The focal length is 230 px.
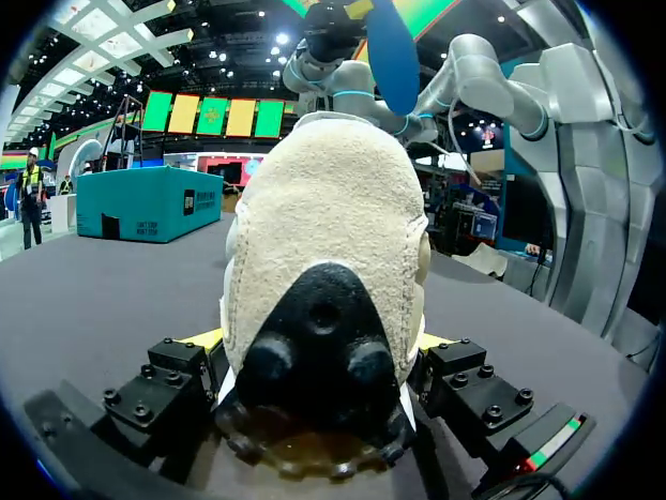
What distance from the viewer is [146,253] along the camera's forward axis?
26.4cm

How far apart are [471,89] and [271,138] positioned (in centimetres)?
523.8

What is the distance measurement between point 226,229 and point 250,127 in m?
5.106

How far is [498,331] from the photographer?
0.171 metres

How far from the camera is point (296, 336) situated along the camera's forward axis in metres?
0.054

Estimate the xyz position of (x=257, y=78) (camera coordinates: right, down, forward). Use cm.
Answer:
(-183.5, -424.9, 420.0)

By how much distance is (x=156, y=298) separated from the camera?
6.34 inches

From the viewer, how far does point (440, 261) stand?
43.6 cm

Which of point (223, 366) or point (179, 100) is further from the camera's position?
point (179, 100)

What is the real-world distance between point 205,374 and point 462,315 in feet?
0.769

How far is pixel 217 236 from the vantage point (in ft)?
1.440

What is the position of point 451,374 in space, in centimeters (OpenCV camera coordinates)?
(4.1, 4.2, 6.1)

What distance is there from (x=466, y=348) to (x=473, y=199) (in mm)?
5163

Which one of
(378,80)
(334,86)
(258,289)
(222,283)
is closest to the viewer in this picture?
(258,289)

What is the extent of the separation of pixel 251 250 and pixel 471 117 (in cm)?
628.5

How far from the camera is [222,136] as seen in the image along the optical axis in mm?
4475

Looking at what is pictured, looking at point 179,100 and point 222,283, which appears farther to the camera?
point 179,100

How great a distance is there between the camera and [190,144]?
4.329m

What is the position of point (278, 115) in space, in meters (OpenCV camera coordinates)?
(-1.244, -3.156, 4.525)

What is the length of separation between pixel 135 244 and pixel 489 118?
6259 mm

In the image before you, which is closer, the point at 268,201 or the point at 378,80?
the point at 268,201

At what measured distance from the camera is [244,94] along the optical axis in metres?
4.263

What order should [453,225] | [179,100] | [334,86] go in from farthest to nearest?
[179,100]
[453,225]
[334,86]
